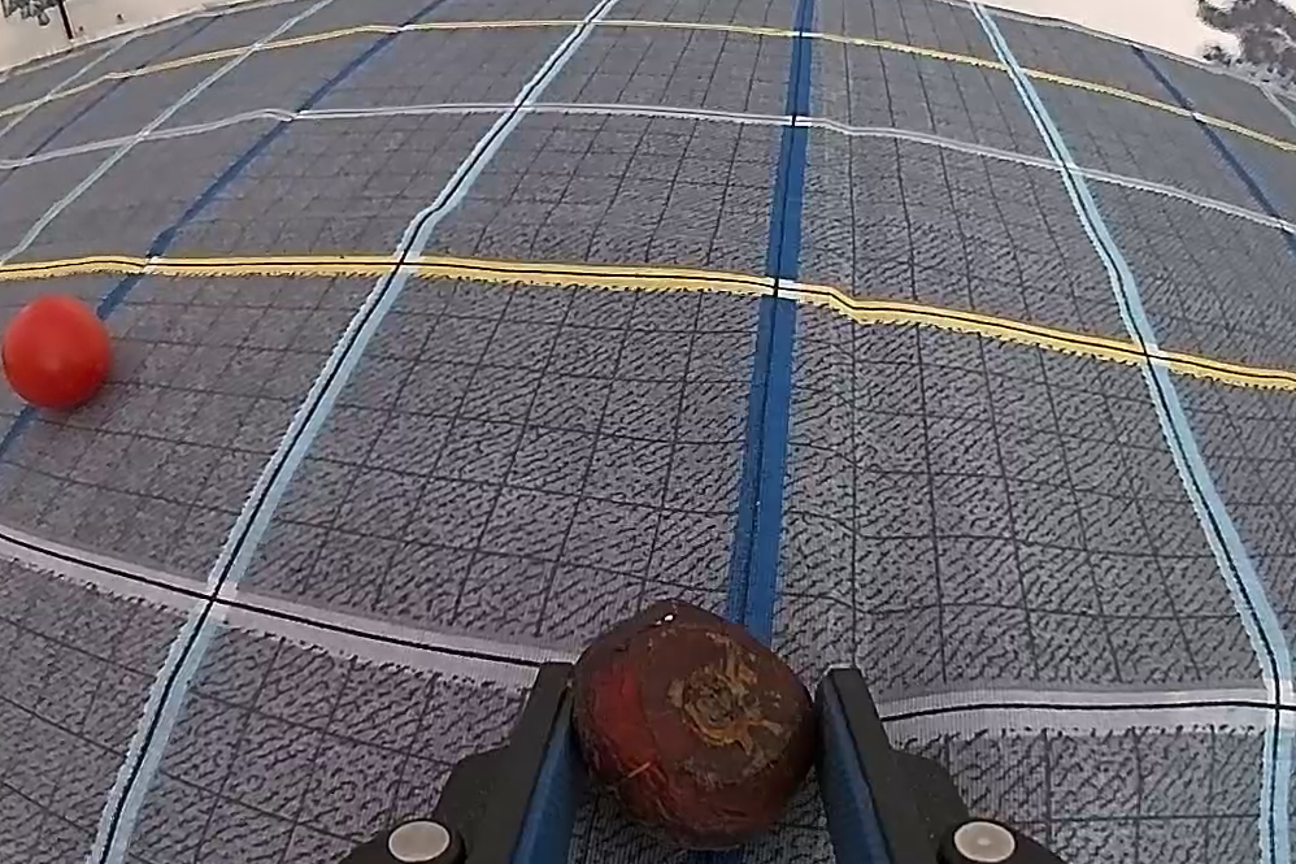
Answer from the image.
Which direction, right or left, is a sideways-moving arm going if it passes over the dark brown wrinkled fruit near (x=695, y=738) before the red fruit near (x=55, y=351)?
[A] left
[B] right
[A] left
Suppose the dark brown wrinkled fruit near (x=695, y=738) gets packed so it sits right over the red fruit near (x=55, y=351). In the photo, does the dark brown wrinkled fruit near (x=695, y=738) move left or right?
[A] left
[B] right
[A] left
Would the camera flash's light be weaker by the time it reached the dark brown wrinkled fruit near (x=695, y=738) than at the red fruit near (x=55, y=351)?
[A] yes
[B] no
[B] no
